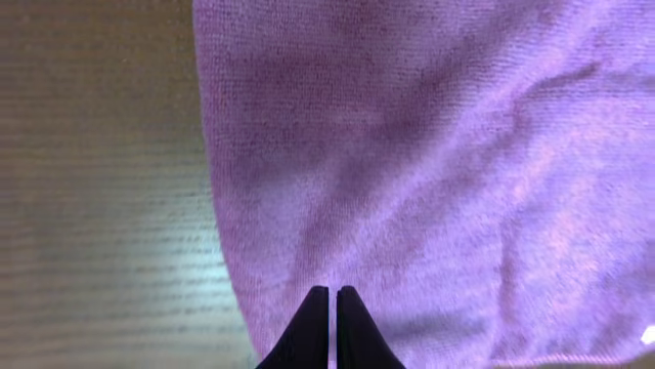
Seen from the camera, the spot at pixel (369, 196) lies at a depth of 14.0cm.
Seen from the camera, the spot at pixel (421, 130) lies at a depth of 13.8cm.
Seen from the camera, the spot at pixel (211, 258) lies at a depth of 14.5cm.
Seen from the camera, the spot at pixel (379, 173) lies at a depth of 13.9cm.
